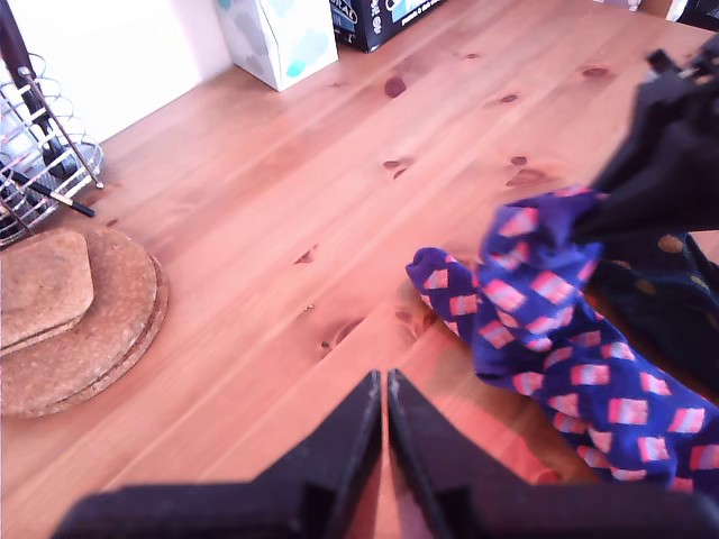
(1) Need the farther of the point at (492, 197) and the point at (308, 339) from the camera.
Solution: The point at (492, 197)
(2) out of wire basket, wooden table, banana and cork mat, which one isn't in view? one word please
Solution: banana
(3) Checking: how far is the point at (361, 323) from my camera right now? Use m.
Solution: 0.418 m
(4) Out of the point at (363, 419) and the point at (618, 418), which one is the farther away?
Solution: The point at (618, 418)
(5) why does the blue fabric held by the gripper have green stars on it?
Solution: it doesn't have green stars, it's patterned with pinkish squares.
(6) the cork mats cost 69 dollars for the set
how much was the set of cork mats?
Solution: 69 dollars
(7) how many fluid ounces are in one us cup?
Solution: 8 fluid ounces
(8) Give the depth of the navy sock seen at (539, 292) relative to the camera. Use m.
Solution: 0.293 m
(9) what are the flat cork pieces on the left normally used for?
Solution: they're normally put under hot pots or dishes to protect the table.
